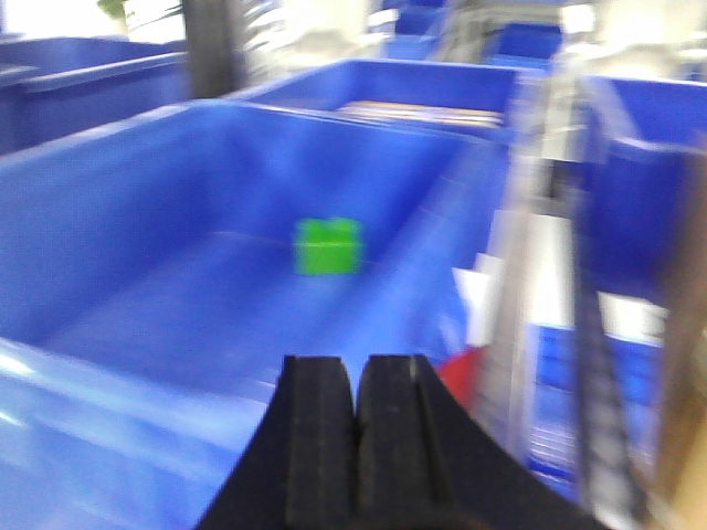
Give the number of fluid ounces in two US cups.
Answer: 16 fluid ounces
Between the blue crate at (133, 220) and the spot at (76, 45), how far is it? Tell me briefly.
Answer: Going straight from the spot at (76, 45) to the blue crate at (133, 220) covers 0.790 m.
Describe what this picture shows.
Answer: A dark gripper points toward a large blue bin with a small green block inside, with more blue bins and some blurry posts around it.
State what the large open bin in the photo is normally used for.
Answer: Holding and sorting items
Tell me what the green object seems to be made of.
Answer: It seems to be made of plastic.
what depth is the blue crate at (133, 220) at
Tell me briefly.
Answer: The blue crate at (133, 220) appears at a camera distance of 0.513 m.
